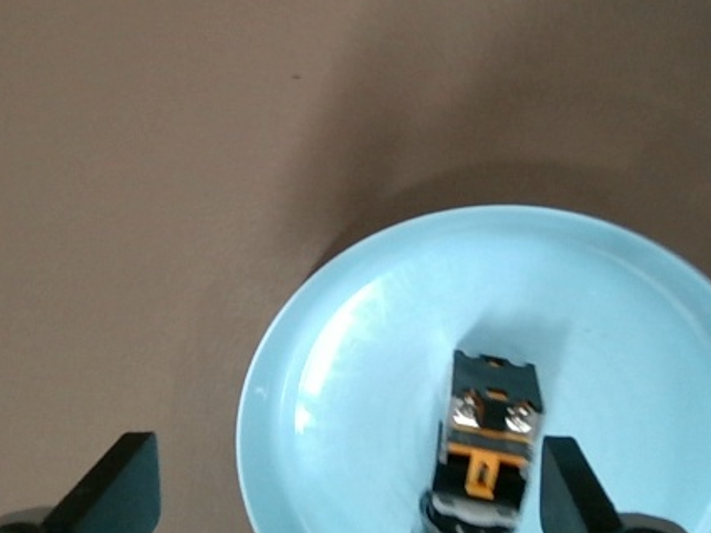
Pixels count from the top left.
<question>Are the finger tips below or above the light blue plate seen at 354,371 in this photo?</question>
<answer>Below.</answer>
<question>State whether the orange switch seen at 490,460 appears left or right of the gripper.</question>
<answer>Right.</answer>
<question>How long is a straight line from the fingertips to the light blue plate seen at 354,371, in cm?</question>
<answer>6.8 centimeters.</answer>
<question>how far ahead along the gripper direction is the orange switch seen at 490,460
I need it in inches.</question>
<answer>1.4 inches.</answer>
